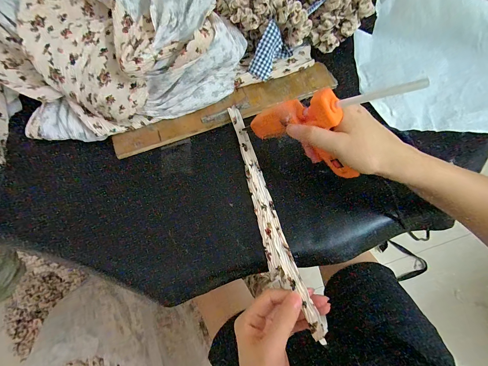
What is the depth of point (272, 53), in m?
0.385
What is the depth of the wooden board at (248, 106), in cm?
39.8
